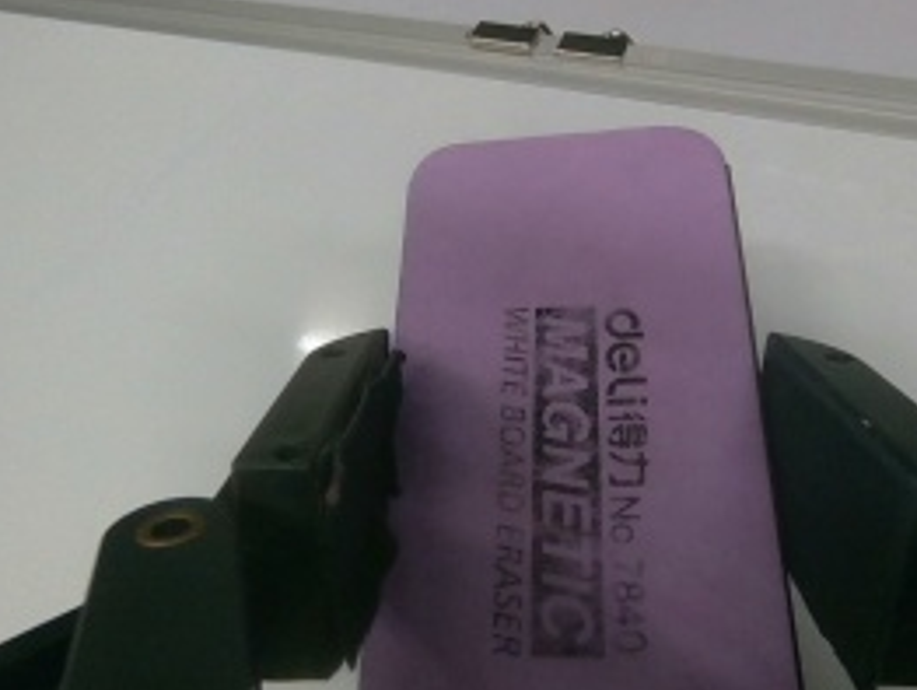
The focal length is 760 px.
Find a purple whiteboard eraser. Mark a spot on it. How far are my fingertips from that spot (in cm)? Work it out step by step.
Where the fingertips would meet: pixel (559, 397), depth ≈ 11.2 cm
Purple whiteboard eraser: pixel (579, 642), depth ≈ 7.8 cm
Forward = object depth − fingertip depth = 7.8 − 11.2 = -3.4 cm
Right of the fingertips ≈ -0.1 cm
Down from the fingertips ≈ 2.3 cm
Distance = √(forward² + right² + down²) = √((-3.4)² + (-0.1)² + 2.3²) = 4.1 cm
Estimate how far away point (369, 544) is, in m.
0.080
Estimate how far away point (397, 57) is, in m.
0.214
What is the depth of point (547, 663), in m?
0.077
